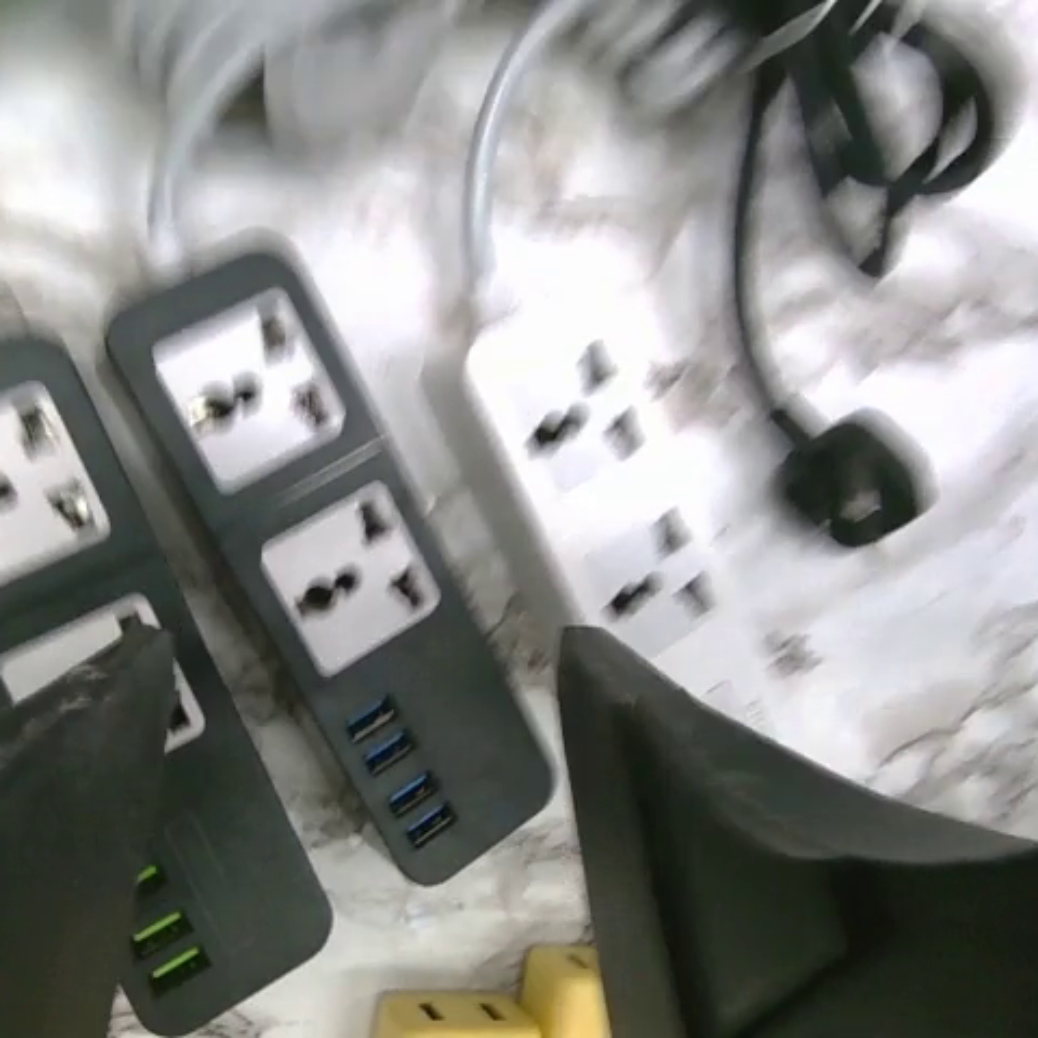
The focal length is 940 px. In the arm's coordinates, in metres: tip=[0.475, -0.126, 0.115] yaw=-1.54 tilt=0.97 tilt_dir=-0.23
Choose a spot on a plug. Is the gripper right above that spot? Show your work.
Plug: pixel (563, 985)
Going straight down, the gripper lands at: (276, 628)
Offset right in the picture ≈ 0.081 m
Offset up in the picture ≈ -0.098 m
Picture right, in the arm's axes = (cos(yaw), sin(yaw)) = (cos(-1.54), sin(-1.54)) = (0.031, -1.000)
Picture up, in the arm's axes = (-sin(yaw), cos(yaw)) = (1.000, 0.031)
Move = offset right × picture right + offset up × picture up = 0.081 × (0.031, -1.000) + (-0.098) × (1.000, 0.031) = (-0.095, -0.084) m
Target = tip + move = (0.475, -0.126) + (-0.095, -0.084) = (0.380, -0.210) m
Distance to move = √((-0.095)² + (-0.084)²) = 0.127 m
Lined up (within 0.02 m)? 0.127 ≥ 0.02, so no
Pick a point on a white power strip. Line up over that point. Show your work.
White power strip: pixel (580, 466)
Going straight down, the gripper lands at: (276, 628)
Offset right in the picture ≈ 0.079 m
Offset up in the picture ≈ 0.041 m
Picture right, in the arm's axes = (cos(yaw), sin(yaw)) = (cos(-1.54), sin(-1.54)) = (0.031, -1.000)
Picture up, in the arm's axes = (-sin(yaw), cos(yaw)) = (1.000, 0.031)
Move = offset right × picture right + offset up × picture up = 0.079 × (0.031, -1.000) + 0.041 × (1.000, 0.031) = (0.043, -0.078) m
Target = tip + move = (0.475, -0.126) + (0.043, -0.078) = (0.518, -0.204) m
Distance to move = √(0.043² + (-0.078)²) = 0.089 m
Lined up before moving (within 0.02 m)? 0.089 ≥ 0.02, so no
